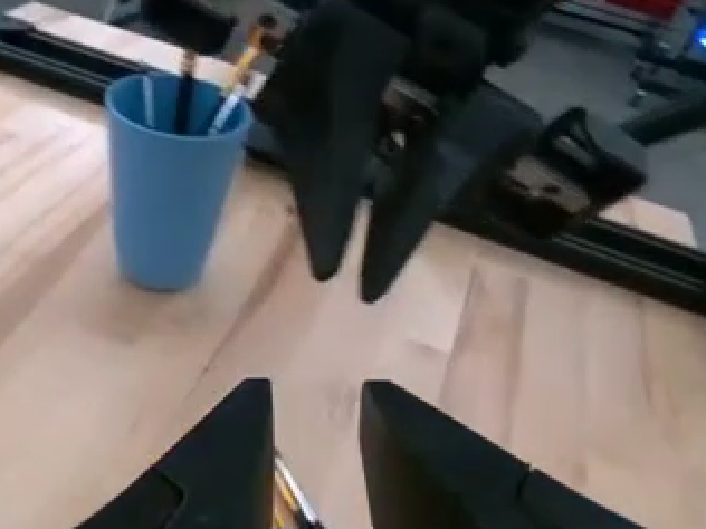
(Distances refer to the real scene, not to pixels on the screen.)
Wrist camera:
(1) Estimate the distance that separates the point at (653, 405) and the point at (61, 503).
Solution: 15.2in.
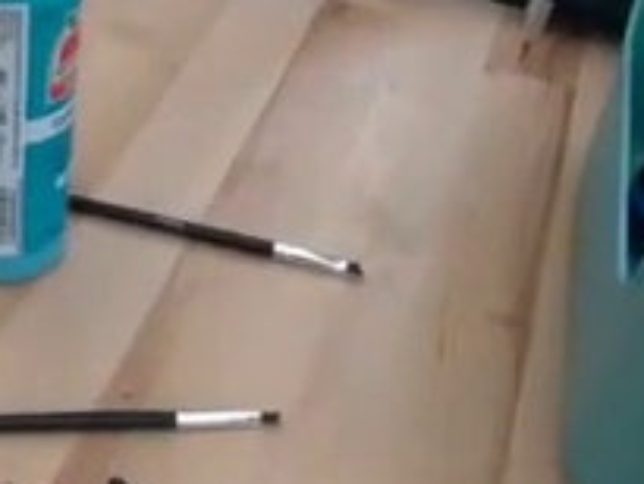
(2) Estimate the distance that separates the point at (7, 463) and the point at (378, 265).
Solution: 7.1in.
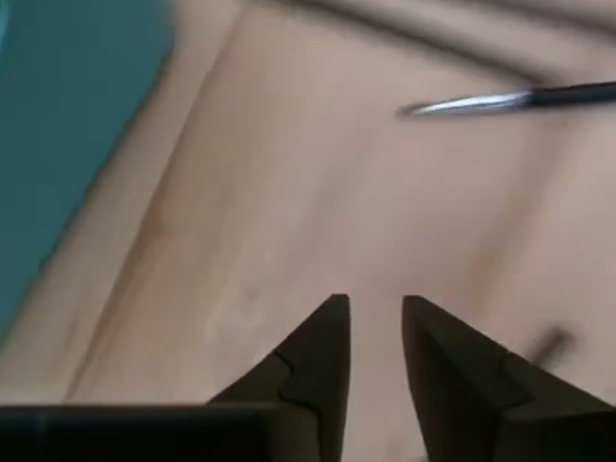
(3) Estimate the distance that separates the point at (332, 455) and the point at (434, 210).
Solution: 4.2in.
